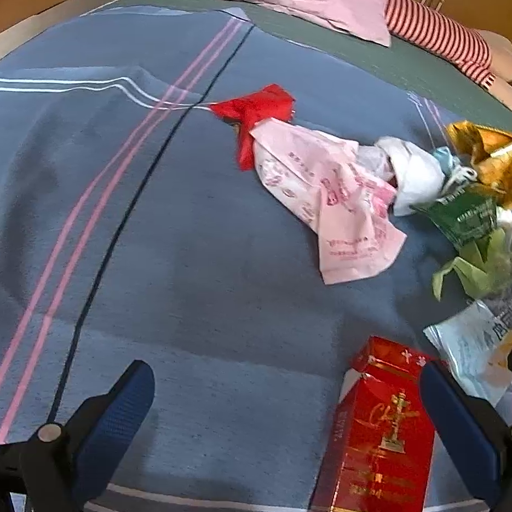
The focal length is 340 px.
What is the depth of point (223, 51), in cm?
37.1
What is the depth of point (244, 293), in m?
0.200
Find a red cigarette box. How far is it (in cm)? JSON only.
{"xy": [375, 444], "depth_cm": 14.8}
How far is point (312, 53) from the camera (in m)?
0.450
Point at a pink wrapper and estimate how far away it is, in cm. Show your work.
Location: (332, 198)
Edges: (289, 123), (382, 272)
Span in the image = √((382 − 289)² + (272 − 123)²) = 176 px
Actual span ≈ 12.0 cm
Depth = focal length × actual span / span in the image = 340 × 12.0 / 176 = 23.2 cm
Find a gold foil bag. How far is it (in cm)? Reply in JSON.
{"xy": [501, 160], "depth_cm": 25.5}
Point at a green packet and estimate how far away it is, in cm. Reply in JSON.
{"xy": [460, 217], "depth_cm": 23.6}
